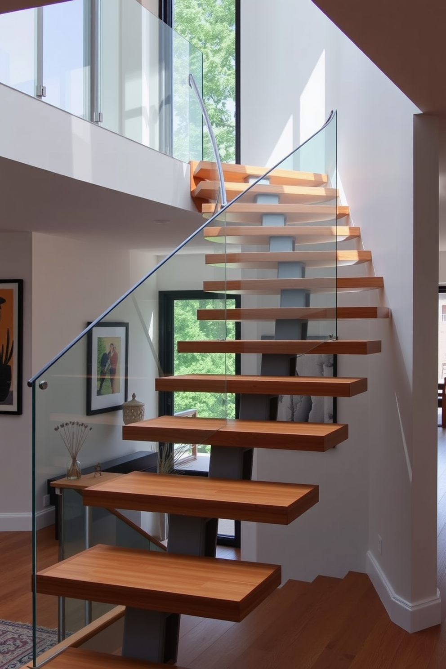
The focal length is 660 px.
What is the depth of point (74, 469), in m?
2.732
